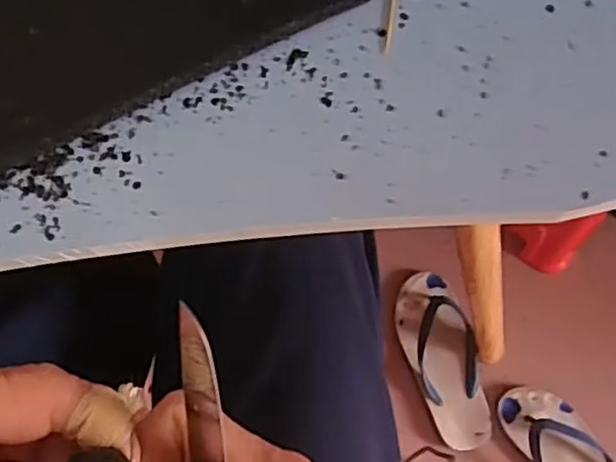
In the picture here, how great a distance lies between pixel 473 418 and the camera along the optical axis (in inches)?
36.72

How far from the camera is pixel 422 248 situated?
1024mm

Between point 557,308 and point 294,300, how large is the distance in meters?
0.777

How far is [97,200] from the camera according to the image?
10.82 inches

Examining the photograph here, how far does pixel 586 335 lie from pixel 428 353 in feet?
0.885

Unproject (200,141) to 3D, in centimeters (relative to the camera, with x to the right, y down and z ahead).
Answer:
(-4.4, -3.7, 28.4)

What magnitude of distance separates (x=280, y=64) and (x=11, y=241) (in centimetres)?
13.2

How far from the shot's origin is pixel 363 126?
0.286 metres

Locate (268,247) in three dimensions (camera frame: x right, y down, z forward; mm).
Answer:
(-23, 9, 396)

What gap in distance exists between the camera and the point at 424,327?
94.9 cm

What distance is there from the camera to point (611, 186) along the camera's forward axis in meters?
0.276

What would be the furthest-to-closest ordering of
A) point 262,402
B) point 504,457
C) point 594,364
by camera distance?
point 594,364, point 504,457, point 262,402

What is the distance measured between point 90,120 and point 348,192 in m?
0.110

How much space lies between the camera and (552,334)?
1.055 meters

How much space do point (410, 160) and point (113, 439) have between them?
0.155 m

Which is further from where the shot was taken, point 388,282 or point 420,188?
point 388,282

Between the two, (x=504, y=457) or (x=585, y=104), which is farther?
(x=504, y=457)

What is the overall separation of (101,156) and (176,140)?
0.103ft

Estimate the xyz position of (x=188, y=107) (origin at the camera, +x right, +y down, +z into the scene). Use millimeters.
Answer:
(-50, -52, 289)

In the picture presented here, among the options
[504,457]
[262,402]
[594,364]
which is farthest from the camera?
[594,364]

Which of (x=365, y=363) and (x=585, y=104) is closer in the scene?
(x=585, y=104)

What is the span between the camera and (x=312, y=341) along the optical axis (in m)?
0.385

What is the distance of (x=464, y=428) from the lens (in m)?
0.928
